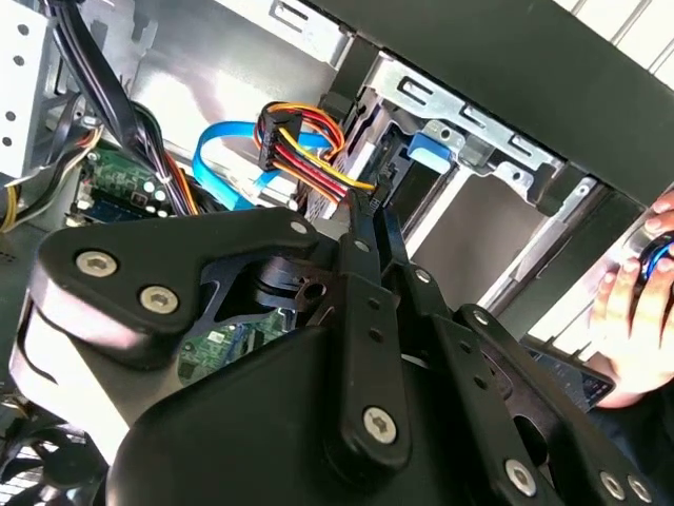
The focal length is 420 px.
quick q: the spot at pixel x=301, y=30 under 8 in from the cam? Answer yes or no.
Yes
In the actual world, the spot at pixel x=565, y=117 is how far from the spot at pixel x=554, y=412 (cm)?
9.9 cm
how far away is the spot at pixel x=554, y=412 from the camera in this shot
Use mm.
94 mm
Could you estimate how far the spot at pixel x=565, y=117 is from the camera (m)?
0.141 m
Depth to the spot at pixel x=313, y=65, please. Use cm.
29.1 cm
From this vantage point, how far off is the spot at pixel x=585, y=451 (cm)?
8.4 cm
